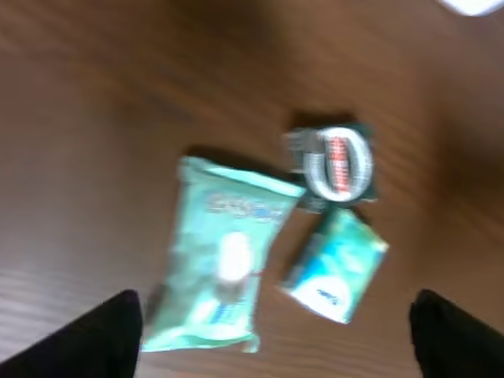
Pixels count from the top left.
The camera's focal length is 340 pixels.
In which lateral direction, left or right, does the pale green packet at (236, 203) sit relative to the gripper? -> left
In which lateral direction, left or right, does the snack bag at (332, 273) sit relative to the gripper? -> right
would 5 centimeters of forward travel leave the gripper short of the snack bag at (332, 273) -> yes
After going 8 centimeters forward, am I still short of the pale green packet at (236, 203)? -> yes
